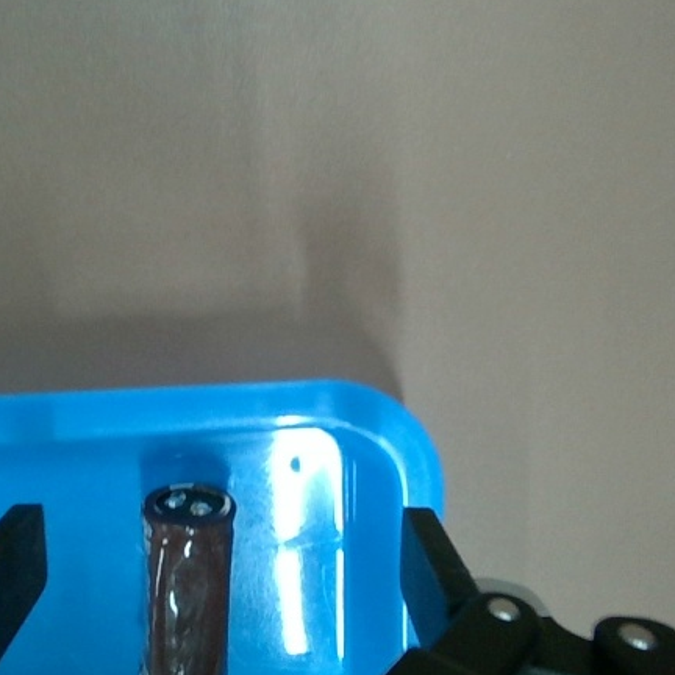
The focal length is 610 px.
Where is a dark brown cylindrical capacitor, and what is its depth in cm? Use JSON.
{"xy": [188, 516], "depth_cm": 18.4}
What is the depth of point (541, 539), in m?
0.220
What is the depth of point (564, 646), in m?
0.101
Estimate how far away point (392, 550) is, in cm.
18.8
